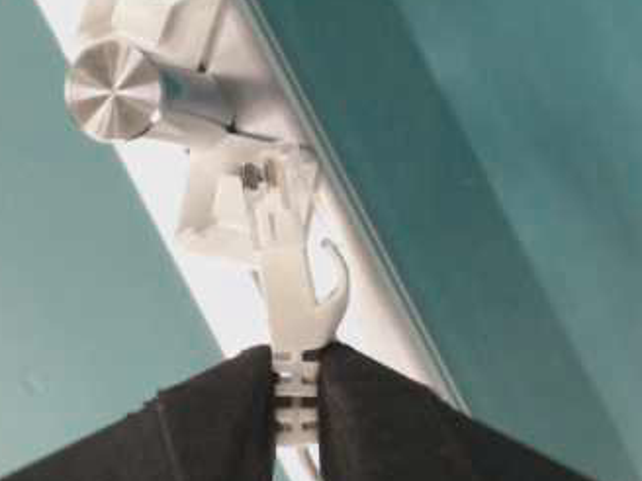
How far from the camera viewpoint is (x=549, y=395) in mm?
229

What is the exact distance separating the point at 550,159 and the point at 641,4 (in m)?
0.031

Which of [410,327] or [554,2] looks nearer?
[410,327]

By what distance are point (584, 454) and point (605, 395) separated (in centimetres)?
1.1

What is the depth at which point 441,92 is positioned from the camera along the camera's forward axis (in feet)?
0.754

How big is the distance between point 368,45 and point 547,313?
0.058m

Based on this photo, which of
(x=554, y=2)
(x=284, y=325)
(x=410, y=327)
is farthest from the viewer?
(x=554, y=2)

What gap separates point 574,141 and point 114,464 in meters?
0.146

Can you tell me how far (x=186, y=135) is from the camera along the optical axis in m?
0.179

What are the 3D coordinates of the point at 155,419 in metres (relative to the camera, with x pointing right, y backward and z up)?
(-0.015, -0.114, -0.016)

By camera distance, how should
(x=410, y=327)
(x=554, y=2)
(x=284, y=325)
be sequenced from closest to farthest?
(x=284, y=325) → (x=410, y=327) → (x=554, y=2)

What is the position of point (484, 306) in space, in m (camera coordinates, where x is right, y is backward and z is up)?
(0.030, -0.230, -0.012)

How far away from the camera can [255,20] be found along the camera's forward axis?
0.206 m

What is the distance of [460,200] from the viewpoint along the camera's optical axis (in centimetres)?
23.0

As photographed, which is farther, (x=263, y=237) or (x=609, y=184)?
(x=609, y=184)

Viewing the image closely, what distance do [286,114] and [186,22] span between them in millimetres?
21

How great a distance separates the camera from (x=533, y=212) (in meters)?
0.229

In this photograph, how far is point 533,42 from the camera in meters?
0.228

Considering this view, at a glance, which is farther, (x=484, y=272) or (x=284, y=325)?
(x=484, y=272)

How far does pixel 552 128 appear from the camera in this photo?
0.749ft

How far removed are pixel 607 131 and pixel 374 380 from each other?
109 mm

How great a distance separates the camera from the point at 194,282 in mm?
203

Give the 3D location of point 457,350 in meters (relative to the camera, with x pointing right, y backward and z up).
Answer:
(0.025, -0.230, -0.020)
